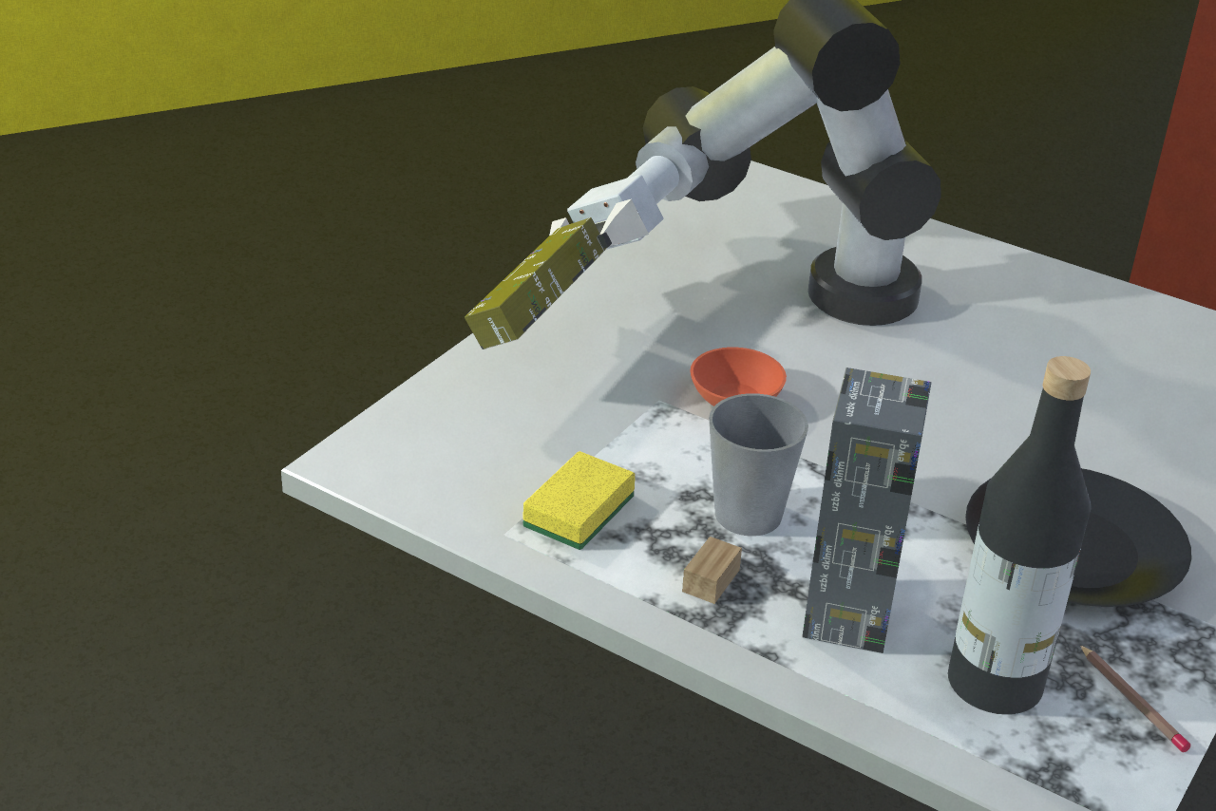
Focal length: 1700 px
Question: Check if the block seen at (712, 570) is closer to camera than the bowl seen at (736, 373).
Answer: Yes

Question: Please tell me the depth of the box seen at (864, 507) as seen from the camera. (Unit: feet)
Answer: Approx. 4.3 ft

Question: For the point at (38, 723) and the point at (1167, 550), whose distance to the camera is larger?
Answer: The point at (38, 723)

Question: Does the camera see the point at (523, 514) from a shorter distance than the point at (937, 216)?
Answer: Yes

